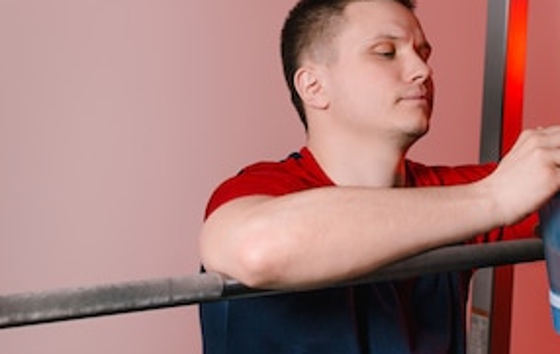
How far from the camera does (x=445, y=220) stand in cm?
102

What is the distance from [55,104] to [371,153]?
79 cm

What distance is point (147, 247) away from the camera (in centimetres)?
209

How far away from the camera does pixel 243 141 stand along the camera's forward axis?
7.29 feet

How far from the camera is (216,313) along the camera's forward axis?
4.66 ft

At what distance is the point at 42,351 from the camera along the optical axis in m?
1.98

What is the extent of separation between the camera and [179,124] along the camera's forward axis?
2141 mm

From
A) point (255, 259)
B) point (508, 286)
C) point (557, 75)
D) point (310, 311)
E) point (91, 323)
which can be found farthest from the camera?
point (557, 75)

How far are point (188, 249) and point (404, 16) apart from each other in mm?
839

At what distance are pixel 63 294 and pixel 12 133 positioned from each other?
1.13m

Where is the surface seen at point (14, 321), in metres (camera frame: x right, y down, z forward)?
(-0.23, 0.12, 0.86)

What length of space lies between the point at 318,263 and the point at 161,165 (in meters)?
1.15

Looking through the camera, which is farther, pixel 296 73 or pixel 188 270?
pixel 188 270

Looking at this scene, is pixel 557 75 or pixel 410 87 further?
pixel 557 75

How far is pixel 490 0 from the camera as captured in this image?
1.72 meters

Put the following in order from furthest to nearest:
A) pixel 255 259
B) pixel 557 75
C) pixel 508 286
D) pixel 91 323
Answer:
pixel 557 75 → pixel 91 323 → pixel 508 286 → pixel 255 259

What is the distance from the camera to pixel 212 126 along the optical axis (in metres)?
2.18

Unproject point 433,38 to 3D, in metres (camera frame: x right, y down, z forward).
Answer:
(0.40, -0.37, 2.57)

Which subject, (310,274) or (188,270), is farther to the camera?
(188,270)

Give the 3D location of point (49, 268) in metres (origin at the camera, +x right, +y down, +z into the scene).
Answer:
(-0.45, 0.18, 1.98)

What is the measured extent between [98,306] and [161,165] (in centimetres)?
123

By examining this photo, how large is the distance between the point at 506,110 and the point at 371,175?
1.16ft

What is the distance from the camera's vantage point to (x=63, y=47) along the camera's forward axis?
200 centimetres
